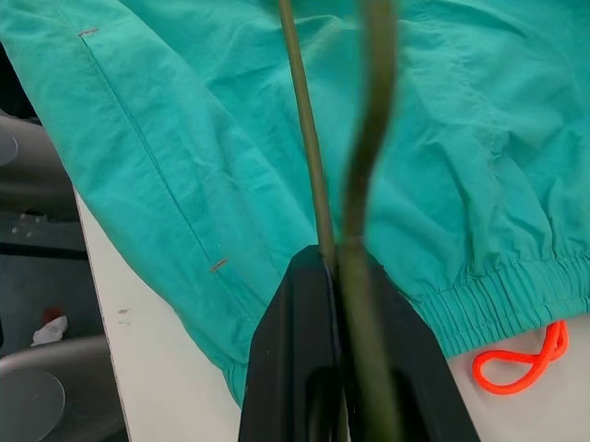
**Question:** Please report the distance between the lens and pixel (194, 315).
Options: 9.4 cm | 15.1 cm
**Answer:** 15.1 cm

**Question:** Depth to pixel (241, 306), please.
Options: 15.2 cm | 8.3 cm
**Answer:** 15.2 cm

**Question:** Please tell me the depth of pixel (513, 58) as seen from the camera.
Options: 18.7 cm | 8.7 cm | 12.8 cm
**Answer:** 18.7 cm

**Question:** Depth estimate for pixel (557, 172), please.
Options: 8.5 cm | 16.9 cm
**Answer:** 16.9 cm

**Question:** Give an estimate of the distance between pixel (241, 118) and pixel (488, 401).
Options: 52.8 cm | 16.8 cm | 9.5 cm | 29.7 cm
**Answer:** 16.8 cm

